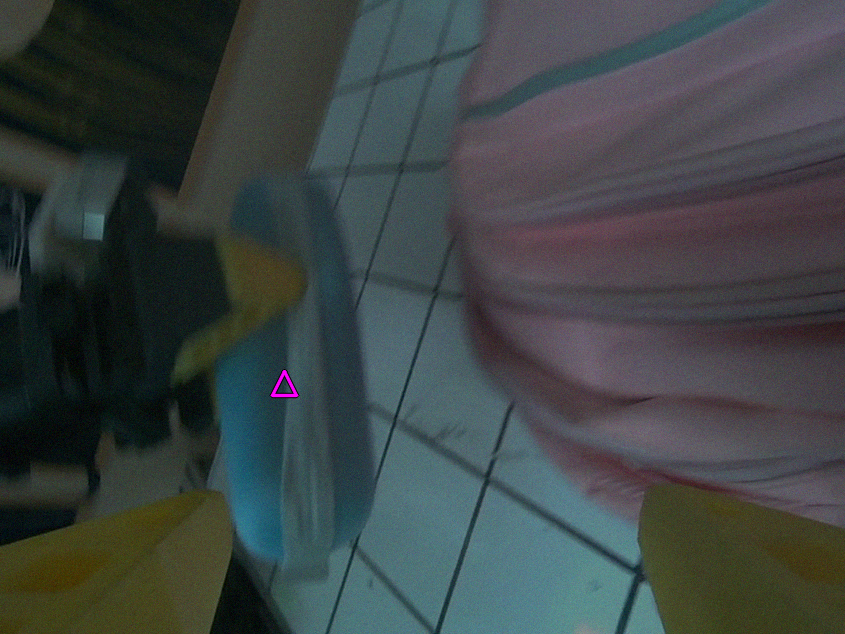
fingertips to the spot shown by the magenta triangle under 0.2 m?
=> Yes.
